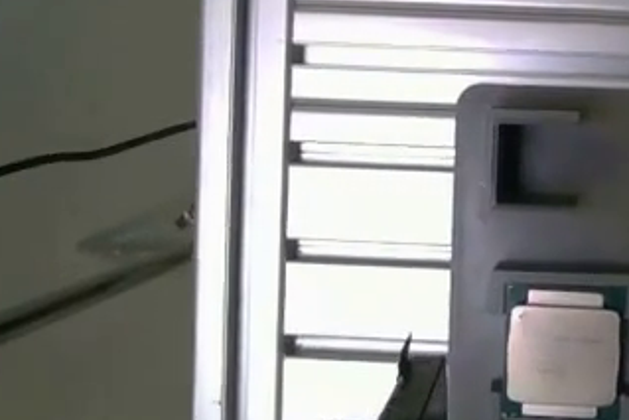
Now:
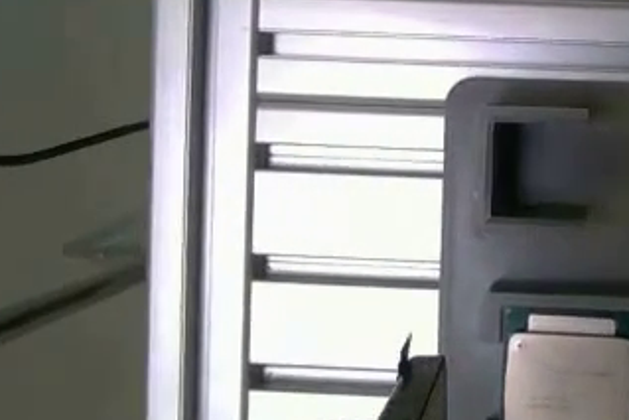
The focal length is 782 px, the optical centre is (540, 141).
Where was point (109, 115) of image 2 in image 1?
[125, 112]
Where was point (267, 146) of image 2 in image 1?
[300, 144]
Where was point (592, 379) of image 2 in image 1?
[583, 345]
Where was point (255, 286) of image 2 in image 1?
[288, 267]
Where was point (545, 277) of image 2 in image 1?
[542, 257]
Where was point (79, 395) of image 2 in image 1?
[97, 382]
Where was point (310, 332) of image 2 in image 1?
[338, 306]
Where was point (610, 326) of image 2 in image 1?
[598, 299]
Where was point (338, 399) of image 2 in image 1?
[360, 365]
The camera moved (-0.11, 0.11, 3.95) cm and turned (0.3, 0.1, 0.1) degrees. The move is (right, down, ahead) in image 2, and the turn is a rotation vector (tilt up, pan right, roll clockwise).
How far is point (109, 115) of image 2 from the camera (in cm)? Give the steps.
Match in image 1: (125, 112)
Lens distortion: small
With the camera's turn undone = (125, 112) rotated by (-0.3, -0.1, -0.1) degrees = (123, 117)
Parallax in x = 123 - 109 = 14 px
Pixels from centre = 123 - 540 = -417 px
Depth = (focal length * move right - pixels from centre * move ahead) / parallax = (782 * (-0.11) - (-417) * 3.95) / 14 = (-86.02 - (-1647.15)) / 14 = 1561.13 / 14 = 111.5 cm
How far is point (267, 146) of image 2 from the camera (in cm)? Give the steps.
Match in image 1: (300, 144)
Lens distortion: small
With the camera's turn undone = (300, 144) rotated by (-0.3, -0.1, -0.1) degrees = (299, 149)
Parallax in x = 299 - 267 = 32 px
Pixels from centre = 299 - 540 = -241 px
Depth = (focal length * move right - pixels from centre * move ahead) / parallax = (782 * (-0.11) - (-241) * 3.95) / 32 = (-86.02 - (-951.95)) / 32 = 865.93 / 32 = 27.1 cm
